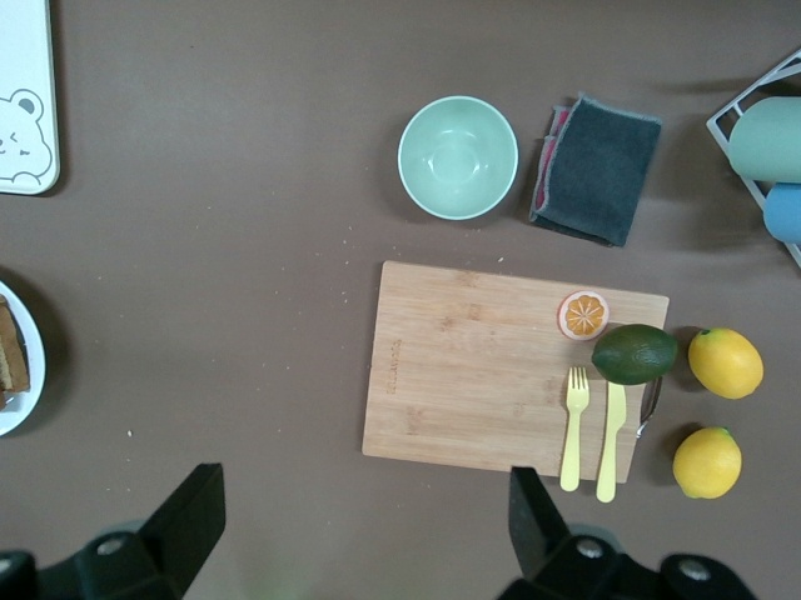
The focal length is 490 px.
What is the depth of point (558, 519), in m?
0.118
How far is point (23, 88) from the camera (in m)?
0.521
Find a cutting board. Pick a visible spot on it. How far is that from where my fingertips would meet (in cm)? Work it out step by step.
Where the fingertips would meet: at (371, 478), depth ≈ 16.4 cm
Cutting board: at (501, 368), depth ≈ 56.6 cm
Ahead = object depth - fingertip depth = 56.6 - 16.4 = 40.2 cm
Right of the fingertips ≈ 12.5 cm
Down from the fingertips ≈ 1.8 cm
Total distance = √(ahead² + right² + down²) = √(40.2² + 12.5² + 1.8²) = 42.1 cm
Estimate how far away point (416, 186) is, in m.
0.508
